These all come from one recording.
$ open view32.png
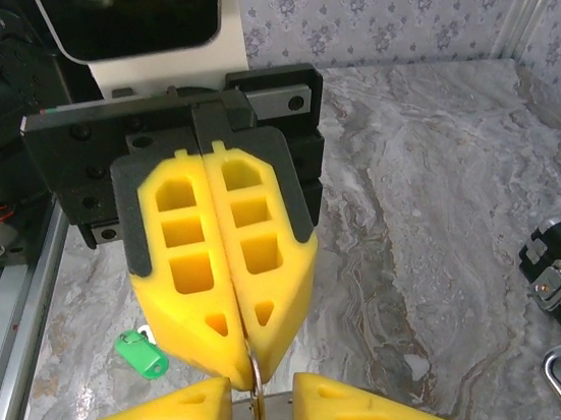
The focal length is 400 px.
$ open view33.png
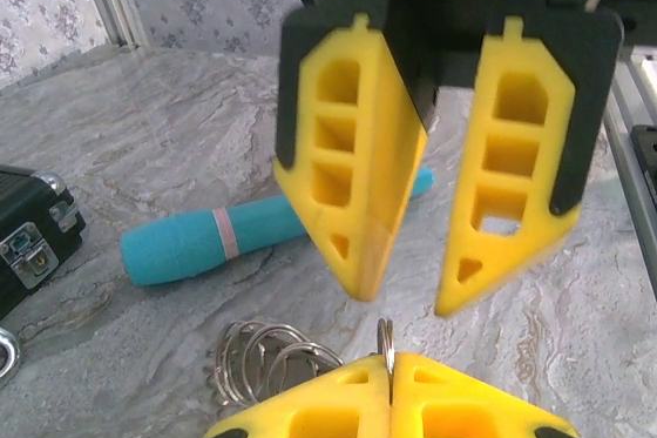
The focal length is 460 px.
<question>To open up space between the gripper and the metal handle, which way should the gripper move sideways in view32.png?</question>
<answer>Left.</answer>
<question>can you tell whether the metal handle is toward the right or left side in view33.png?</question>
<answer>Left.</answer>
